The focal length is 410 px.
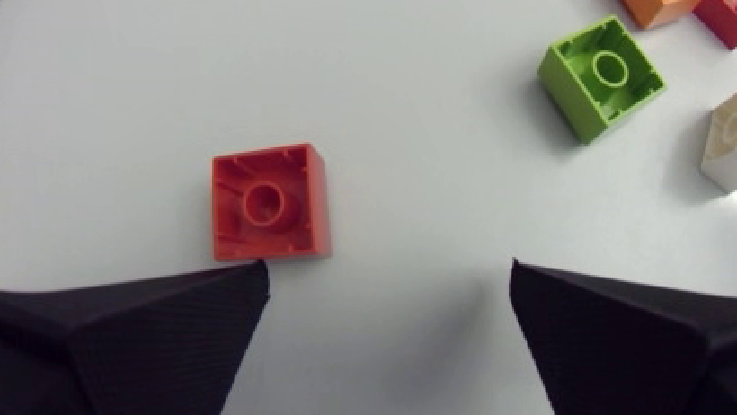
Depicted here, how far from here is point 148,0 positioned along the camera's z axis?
0.164 m

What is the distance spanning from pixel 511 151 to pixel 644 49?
0.078m

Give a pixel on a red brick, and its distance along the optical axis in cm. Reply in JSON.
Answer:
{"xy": [266, 202], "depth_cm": 12.4}

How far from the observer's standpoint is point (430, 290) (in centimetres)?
12.5

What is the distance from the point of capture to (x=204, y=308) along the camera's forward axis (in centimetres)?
7.7

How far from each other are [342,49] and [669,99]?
0.131 metres

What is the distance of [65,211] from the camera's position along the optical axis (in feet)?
0.492

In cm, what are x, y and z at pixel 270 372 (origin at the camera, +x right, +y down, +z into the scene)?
(-3.3, 5.6, 12.7)

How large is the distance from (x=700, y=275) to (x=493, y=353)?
3.30 inches

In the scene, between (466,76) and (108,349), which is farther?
(466,76)

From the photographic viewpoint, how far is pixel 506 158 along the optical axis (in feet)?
0.423

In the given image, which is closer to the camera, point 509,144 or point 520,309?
point 520,309

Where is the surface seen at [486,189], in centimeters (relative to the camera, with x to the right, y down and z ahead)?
(3.8, -0.5, 12.8)

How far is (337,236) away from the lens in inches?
5.19

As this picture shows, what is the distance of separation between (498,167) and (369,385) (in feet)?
0.270

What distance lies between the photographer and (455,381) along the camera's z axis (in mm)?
119

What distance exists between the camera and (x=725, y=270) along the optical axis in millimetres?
110

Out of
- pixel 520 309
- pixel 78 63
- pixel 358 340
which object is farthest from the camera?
pixel 78 63
